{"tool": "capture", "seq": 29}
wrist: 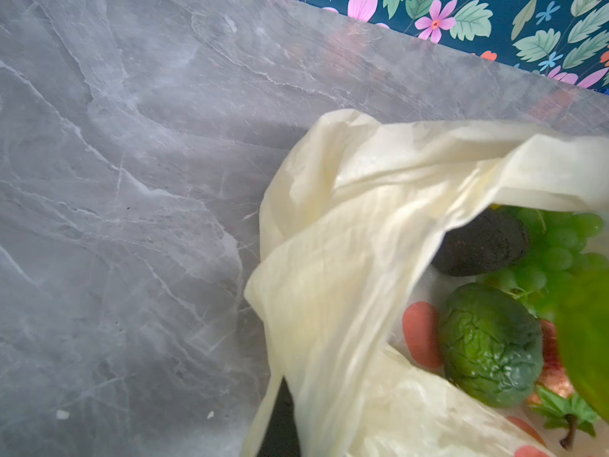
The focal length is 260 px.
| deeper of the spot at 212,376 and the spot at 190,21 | the spot at 190,21 |
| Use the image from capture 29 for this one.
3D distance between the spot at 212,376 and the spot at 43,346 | 8.7 centimeters |
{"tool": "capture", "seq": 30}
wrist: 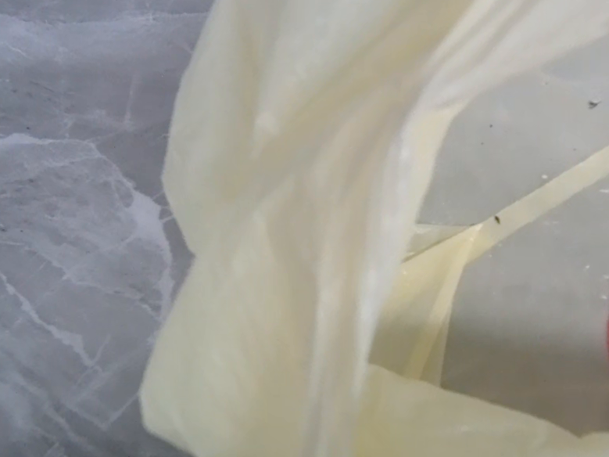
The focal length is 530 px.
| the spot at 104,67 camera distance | 21.1 centimeters |
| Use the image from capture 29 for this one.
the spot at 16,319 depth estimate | 13.2 centimeters |
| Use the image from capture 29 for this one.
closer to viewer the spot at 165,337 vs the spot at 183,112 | the spot at 165,337 |
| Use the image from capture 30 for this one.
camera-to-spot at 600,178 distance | 18.2 centimeters |
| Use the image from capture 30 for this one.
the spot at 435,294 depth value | 16.7 centimeters |
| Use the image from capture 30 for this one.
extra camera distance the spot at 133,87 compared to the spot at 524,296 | 4.1 centimeters |
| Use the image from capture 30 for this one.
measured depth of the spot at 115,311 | 16.9 centimeters |
